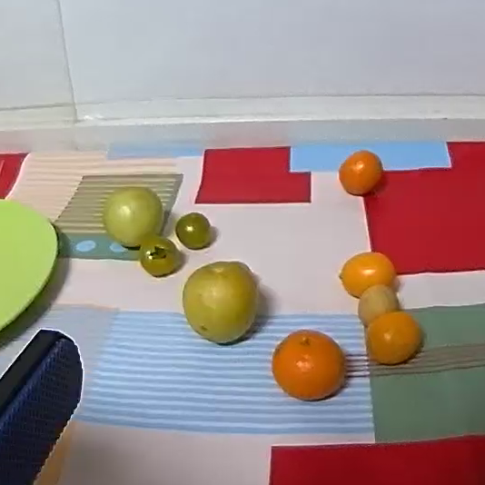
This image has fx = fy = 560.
The orange seen at (x=310, y=364) is roughly 0.041 m across.
